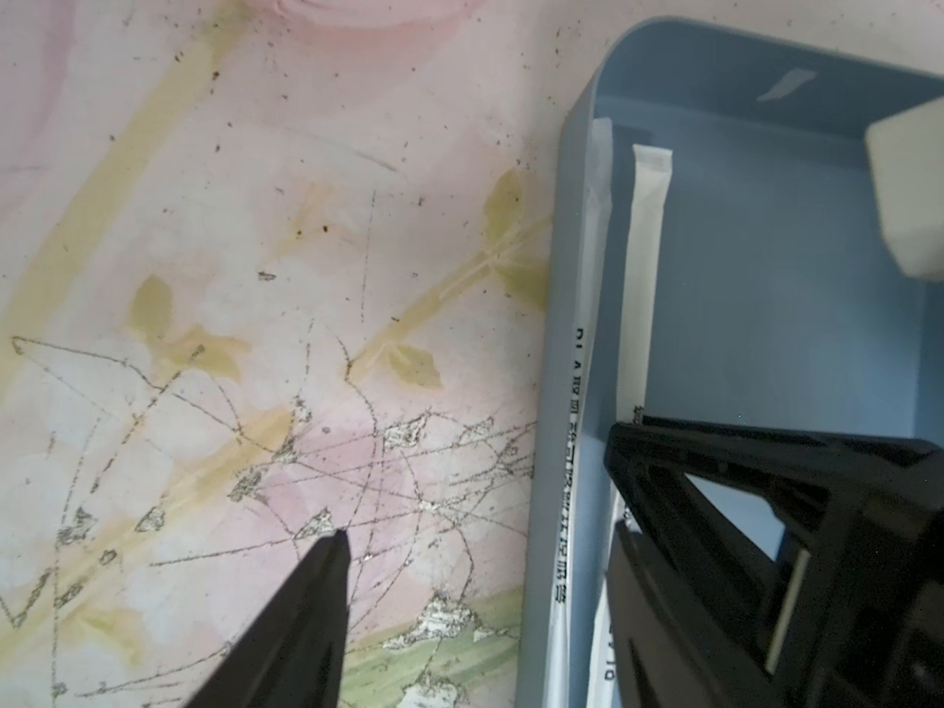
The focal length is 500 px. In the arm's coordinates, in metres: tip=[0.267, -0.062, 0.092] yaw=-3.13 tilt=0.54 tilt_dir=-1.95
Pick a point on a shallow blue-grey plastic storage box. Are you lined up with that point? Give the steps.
Shallow blue-grey plastic storage box: pixel (797, 336)
Going straight down, the gripper lands at: (433, 450)
Offset right in the image ≈ 0.142 m
Offset up in the image ≈ 0.034 m
Image right, in the arm's axes = (cos(yaw), sin(yaw)) = (cos(-3.13), sin(-3.13)) = (-1.000, -0.012)
Image up, in the arm's axes = (-sin(yaw), cos(yaw)) = (0.012, -1.000)
Move = offset right × image right + offset up × image up = 0.142 × (-1.000, -0.012) + 0.034 × (0.012, -1.000) = (-0.142, -0.036) m
Target = tip + move = (0.267, -0.062) + (-0.142, -0.036) = (0.125, -0.098) m
Length of the move = √((-0.142)² + (-0.036)²) = 0.146 m
Lined up (within 0.02 m)? 0.146 ≥ 0.02, so no
